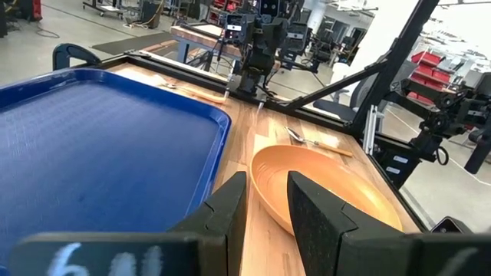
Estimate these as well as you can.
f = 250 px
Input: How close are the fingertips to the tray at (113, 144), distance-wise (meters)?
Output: 0.351 meters
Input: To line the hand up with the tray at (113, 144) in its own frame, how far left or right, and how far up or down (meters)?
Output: 0.220 meters to the left, 0.081 meters down
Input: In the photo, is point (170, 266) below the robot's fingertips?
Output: yes
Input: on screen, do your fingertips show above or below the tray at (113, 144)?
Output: below
